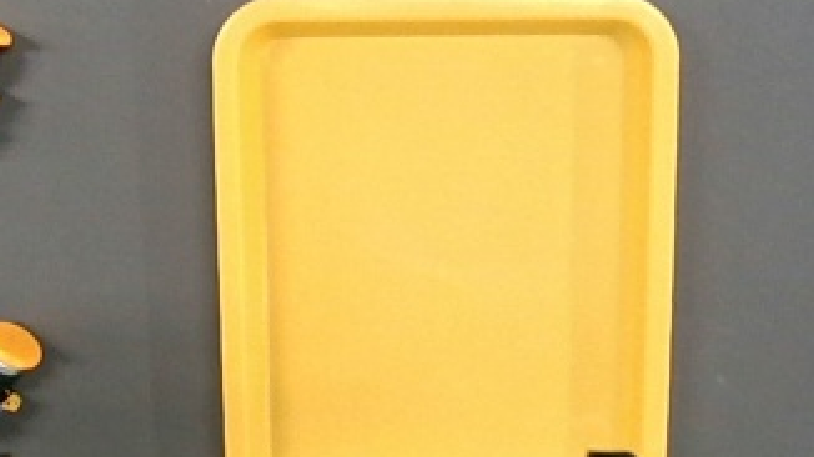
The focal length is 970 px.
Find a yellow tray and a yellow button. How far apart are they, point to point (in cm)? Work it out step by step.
Yellow tray: at (448, 168), depth ≈ 58.3 cm
Yellow button: at (8, 343), depth ≈ 59.4 cm
Offset across the image ≈ 29.0 cm
Depth offset = 59.4 - 58.3 = 1.1 cm
Total distance = √(offset across the image² + depth offset²) = √(29.0² + 1.1²) = 29.0 cm
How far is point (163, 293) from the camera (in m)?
0.60
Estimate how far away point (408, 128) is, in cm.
58.0
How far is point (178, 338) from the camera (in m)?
0.61
